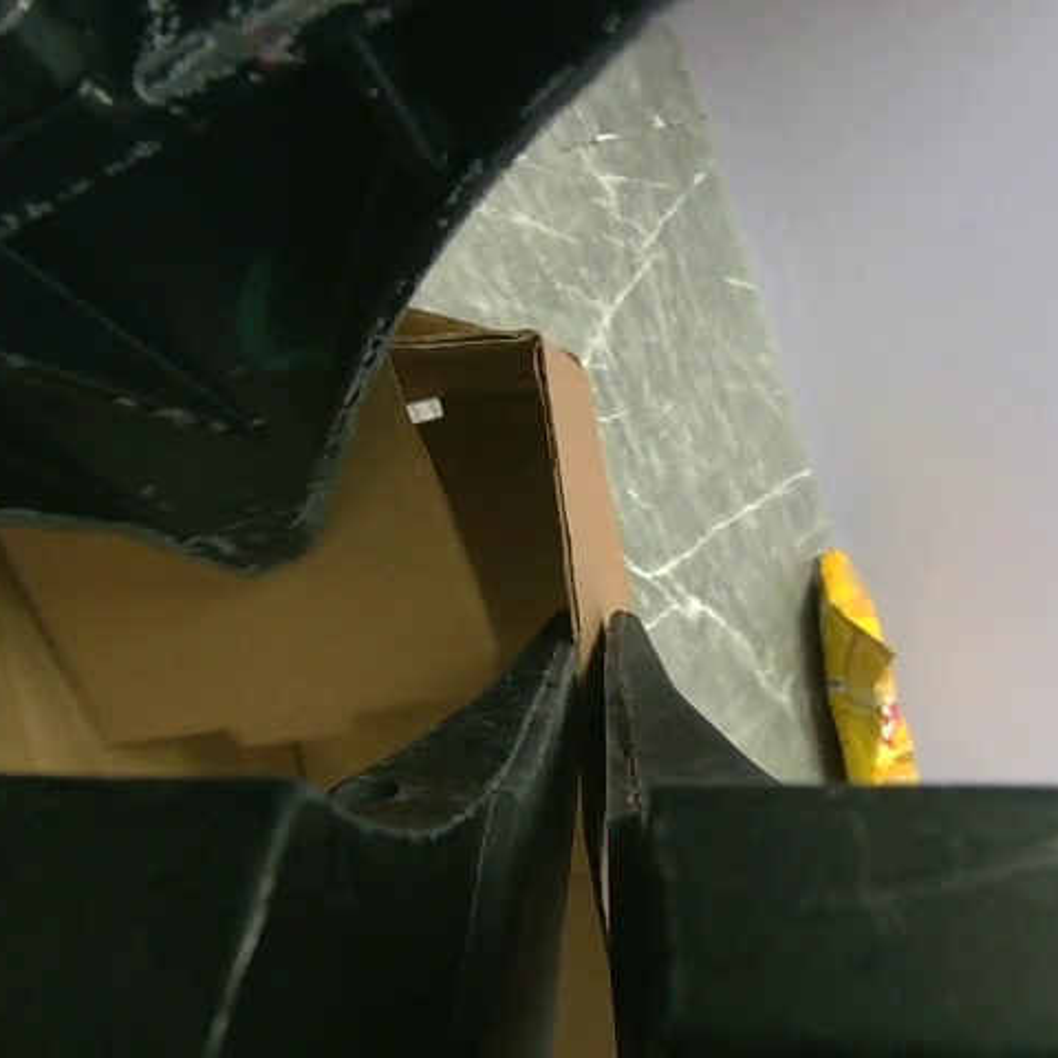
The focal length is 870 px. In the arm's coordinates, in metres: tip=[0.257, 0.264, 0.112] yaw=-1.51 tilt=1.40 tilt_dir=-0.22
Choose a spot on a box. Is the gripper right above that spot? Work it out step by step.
Box: at (60, 651)
Going straight down, the gripper lands at: (214, 687)
Gap right in the picture ≈ -0.038 m
Gap up in the picture ≈ 0.000 m
Picture right, in the arm's axes = (cos(yaw), sin(yaw)) = (cos(-1.51), sin(-1.51)) = (0.061, -0.998)
Picture up, in the arm's axes = (-sin(yaw), cos(yaw)) = (0.998, 0.061)
Move = gap right × picture right + gap up × picture up = -0.038 × (0.061, -0.998) + 0.000 × (0.998, 0.061) = (-0.002, 0.038) m
Goal = tip + move = (0.257, 0.264) + (-0.002, 0.038) = (0.255, 0.302) m
Distance to move = √((-0.002)² + 0.038²) = 0.038 m
Lined up (within 0.02 m)? 0.038 ≥ 0.02, so no
